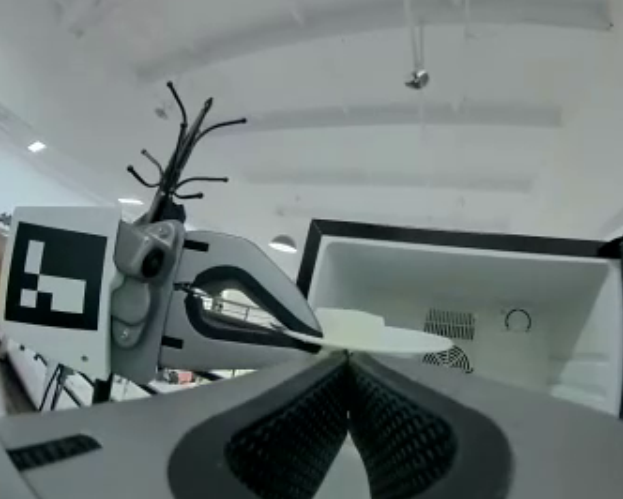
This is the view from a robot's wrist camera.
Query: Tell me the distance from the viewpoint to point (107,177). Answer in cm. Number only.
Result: 496.8
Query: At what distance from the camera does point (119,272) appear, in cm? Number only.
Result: 15.6
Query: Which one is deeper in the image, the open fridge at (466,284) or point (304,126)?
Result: point (304,126)
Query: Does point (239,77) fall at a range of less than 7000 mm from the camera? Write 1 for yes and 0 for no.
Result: 1
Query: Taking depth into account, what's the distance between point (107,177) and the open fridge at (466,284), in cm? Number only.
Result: 641.9
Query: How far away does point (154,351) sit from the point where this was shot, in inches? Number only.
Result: 6.8
